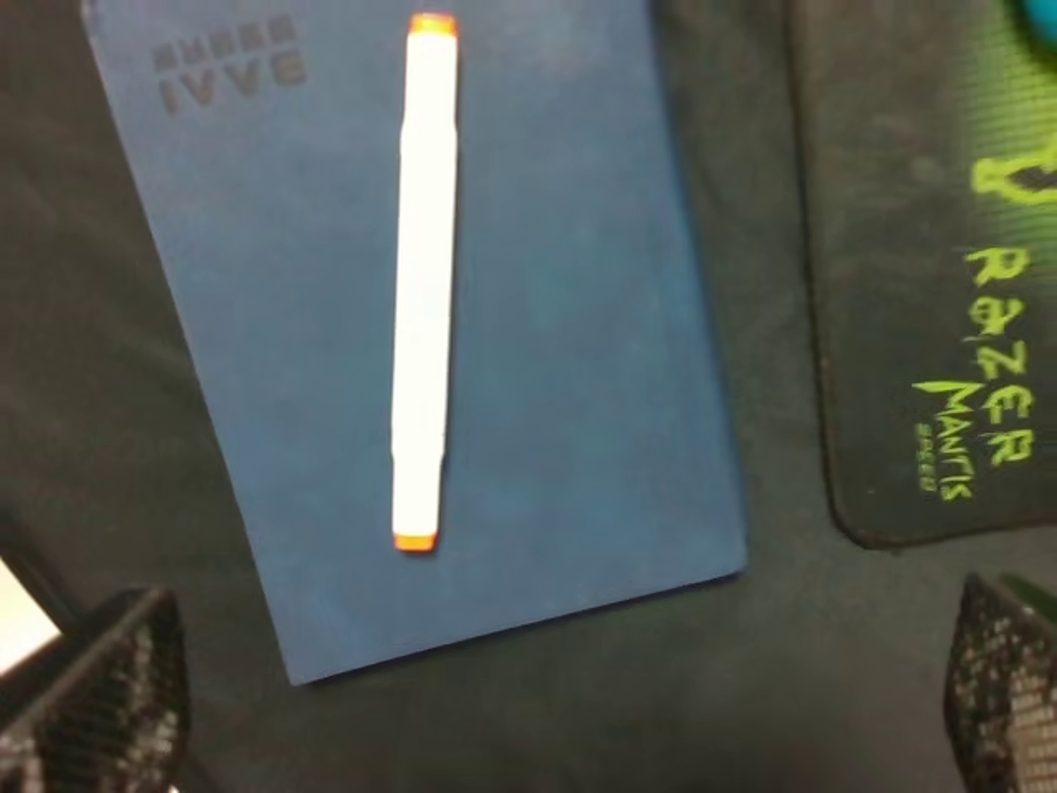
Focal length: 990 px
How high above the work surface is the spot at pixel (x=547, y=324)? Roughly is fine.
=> 15mm
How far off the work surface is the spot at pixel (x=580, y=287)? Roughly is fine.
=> 16mm
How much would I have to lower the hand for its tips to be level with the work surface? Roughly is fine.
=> 208mm
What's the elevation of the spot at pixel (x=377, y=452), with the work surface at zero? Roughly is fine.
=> 15mm
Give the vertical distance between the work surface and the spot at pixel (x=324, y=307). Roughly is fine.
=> 15mm
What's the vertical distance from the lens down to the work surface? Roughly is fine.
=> 320mm
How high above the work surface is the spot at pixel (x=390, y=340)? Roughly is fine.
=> 16mm
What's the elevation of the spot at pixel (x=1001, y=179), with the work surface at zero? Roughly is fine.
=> 0mm
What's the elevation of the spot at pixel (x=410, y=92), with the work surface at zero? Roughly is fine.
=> 18mm
